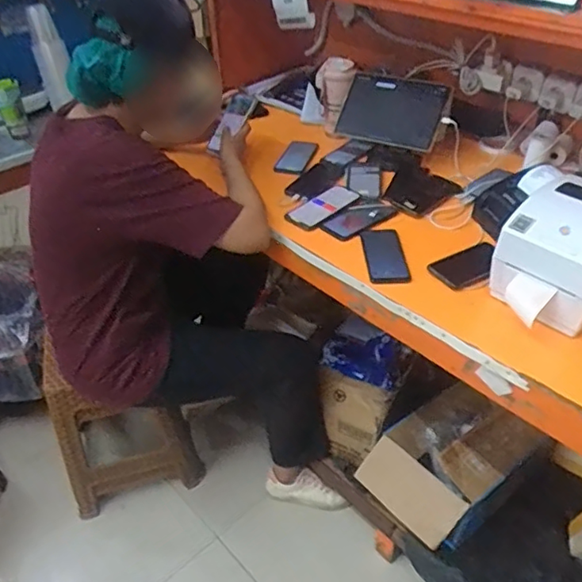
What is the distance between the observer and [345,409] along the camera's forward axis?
1.399 meters

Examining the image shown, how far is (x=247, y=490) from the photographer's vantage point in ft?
5.048

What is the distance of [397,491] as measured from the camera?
1261 mm

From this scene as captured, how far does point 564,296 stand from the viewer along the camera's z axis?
2.731ft

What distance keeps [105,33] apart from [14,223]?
1.416 m

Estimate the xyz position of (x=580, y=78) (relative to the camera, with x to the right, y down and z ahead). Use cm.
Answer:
(65.6, -48.1, 126.2)

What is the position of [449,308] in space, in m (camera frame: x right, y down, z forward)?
(0.274, 0.031, 0.964)

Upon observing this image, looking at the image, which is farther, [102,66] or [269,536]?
[269,536]

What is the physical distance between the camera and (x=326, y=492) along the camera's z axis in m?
1.505

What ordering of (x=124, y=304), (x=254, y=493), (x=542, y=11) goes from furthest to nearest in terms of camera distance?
(x=254, y=493), (x=124, y=304), (x=542, y=11)

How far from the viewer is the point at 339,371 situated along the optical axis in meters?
1.415

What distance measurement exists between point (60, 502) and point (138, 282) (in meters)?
0.814

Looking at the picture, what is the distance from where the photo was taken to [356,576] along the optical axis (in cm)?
139.9

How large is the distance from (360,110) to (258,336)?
2.087 ft

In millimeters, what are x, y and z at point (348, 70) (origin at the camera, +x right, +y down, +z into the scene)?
(142, -545, 1376)

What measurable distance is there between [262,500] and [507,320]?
89.2 centimetres

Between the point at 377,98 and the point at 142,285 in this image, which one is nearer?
the point at 142,285

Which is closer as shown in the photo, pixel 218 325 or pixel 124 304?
pixel 124 304

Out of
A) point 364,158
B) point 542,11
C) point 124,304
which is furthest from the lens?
point 364,158

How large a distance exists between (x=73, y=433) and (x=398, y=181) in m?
1.086

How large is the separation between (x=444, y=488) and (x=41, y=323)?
3.717 feet

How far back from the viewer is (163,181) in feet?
3.355

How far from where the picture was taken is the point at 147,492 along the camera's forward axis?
1.531 m
